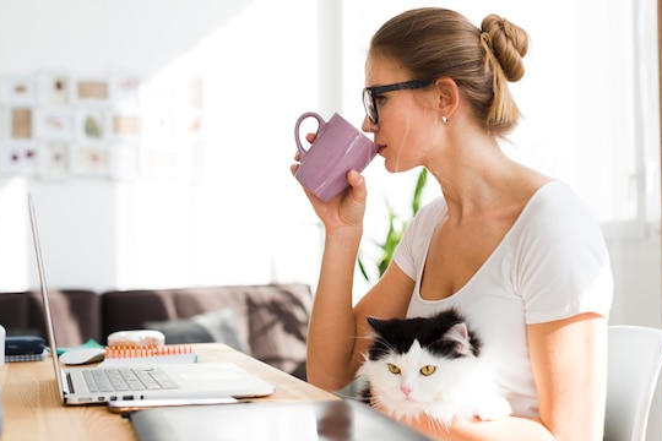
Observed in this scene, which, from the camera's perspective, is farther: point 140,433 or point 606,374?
point 606,374

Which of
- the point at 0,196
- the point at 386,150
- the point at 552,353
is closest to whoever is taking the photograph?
the point at 552,353

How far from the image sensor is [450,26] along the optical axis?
1551 mm

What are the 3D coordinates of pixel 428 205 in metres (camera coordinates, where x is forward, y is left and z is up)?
(1.84, -0.20, 0.03)

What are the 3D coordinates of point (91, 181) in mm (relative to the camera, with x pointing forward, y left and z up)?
(3904, 1059, 171)

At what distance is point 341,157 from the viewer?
1.60 m

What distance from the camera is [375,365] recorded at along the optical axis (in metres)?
1.35

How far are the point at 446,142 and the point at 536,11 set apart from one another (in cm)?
160

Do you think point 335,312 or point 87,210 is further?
point 87,210

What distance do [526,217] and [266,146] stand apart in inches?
111

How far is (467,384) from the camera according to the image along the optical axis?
128cm

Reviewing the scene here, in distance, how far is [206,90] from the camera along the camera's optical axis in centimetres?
408

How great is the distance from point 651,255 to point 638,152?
31 cm

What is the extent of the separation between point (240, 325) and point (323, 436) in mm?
2943

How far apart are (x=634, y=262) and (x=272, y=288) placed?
1623 millimetres

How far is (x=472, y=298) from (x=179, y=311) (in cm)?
234

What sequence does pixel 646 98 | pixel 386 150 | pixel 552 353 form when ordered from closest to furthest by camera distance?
pixel 552 353 → pixel 386 150 → pixel 646 98

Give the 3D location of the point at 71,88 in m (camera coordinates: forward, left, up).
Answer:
(3.90, 1.15, 0.58)

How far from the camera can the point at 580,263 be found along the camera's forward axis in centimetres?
130

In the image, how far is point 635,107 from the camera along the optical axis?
2.67m

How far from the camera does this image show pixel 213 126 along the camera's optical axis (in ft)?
13.4

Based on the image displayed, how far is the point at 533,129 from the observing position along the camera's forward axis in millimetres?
3019

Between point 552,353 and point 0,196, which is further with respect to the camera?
point 0,196
